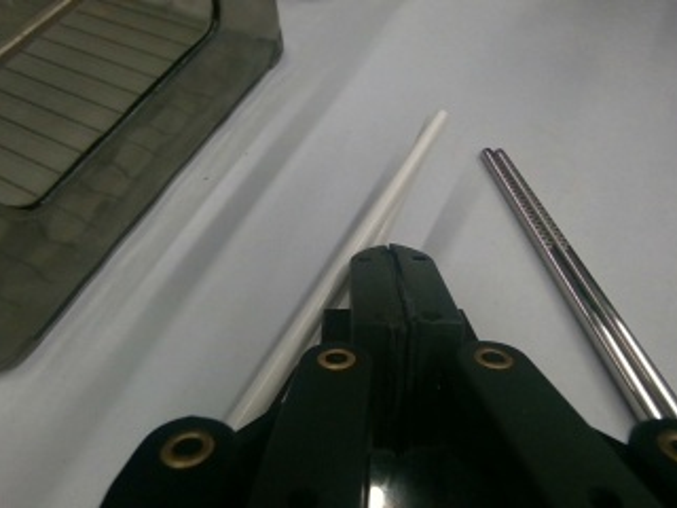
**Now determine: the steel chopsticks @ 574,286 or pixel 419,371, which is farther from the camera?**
the steel chopsticks @ 574,286

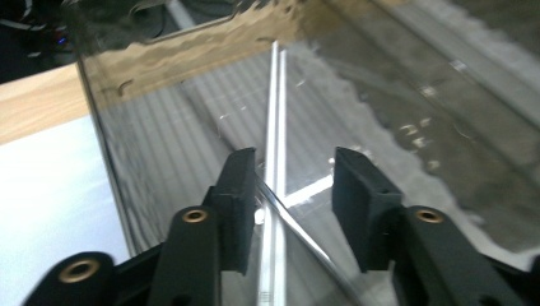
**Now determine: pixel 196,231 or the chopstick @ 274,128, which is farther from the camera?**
the chopstick @ 274,128

